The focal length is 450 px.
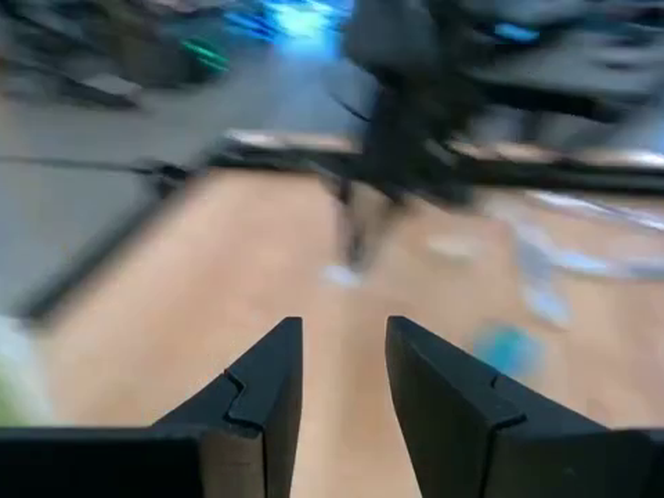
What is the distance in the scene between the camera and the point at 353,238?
40.8 cm

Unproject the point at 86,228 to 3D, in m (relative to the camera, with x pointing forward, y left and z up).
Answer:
(2.260, 1.292, 0.106)

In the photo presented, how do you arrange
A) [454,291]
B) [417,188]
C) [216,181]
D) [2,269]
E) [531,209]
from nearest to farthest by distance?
[417,188] → [454,291] → [531,209] → [216,181] → [2,269]

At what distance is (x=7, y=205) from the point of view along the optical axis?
8.189 ft

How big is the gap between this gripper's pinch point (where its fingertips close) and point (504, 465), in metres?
0.057

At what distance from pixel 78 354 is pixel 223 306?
0.139m

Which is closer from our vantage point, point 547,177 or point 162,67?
point 547,177

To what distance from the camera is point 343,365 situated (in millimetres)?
381

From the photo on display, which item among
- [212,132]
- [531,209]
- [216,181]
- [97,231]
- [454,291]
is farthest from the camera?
[212,132]

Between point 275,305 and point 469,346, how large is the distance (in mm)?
185

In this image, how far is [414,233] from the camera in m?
0.557

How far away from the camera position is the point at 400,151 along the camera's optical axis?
0.360m

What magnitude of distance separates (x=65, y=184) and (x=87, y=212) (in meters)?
0.500

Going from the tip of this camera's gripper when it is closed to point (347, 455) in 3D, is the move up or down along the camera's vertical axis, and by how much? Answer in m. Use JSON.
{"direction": "down", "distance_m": 0.124}

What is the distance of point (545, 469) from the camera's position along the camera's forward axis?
4.9 cm

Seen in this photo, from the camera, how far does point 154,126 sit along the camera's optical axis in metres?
3.610

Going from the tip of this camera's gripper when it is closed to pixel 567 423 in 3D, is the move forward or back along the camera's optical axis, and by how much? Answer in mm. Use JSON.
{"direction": "back", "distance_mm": 49}

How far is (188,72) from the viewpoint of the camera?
4.495 meters

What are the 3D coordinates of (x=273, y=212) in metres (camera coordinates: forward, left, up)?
(0.607, 0.081, 0.050)

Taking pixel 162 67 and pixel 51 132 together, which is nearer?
pixel 51 132

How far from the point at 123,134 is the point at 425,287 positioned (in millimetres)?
3603

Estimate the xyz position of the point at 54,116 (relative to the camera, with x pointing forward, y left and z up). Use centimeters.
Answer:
(387.2, 251.5, 120.0)

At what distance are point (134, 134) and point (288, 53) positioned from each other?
2542 millimetres

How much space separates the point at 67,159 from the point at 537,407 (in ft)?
11.838

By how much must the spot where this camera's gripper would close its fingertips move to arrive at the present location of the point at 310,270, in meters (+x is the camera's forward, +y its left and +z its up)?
(0.385, 0.027, -0.003)

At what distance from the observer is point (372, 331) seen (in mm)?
415

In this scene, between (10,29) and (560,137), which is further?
(10,29)
